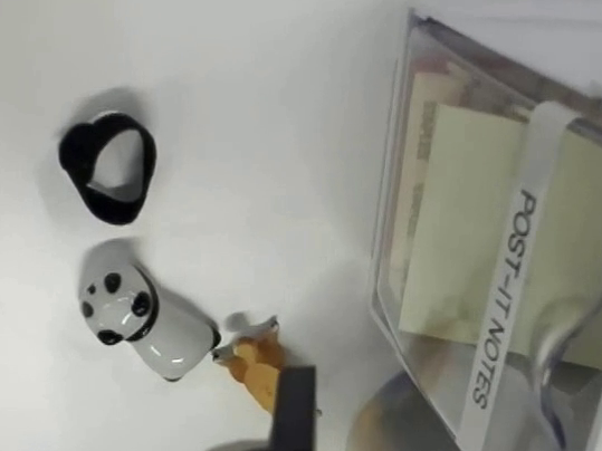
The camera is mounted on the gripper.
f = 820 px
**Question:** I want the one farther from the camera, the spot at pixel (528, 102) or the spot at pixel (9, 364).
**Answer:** the spot at pixel (9, 364)

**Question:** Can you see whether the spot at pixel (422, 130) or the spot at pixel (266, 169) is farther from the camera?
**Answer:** the spot at pixel (266, 169)

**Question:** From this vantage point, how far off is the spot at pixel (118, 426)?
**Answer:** 31.3 centimeters

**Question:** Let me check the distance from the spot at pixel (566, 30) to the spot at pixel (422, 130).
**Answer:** 5.5 centimeters

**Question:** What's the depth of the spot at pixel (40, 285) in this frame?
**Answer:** 27.8 centimeters

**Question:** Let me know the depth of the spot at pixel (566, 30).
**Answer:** 25.2 centimeters

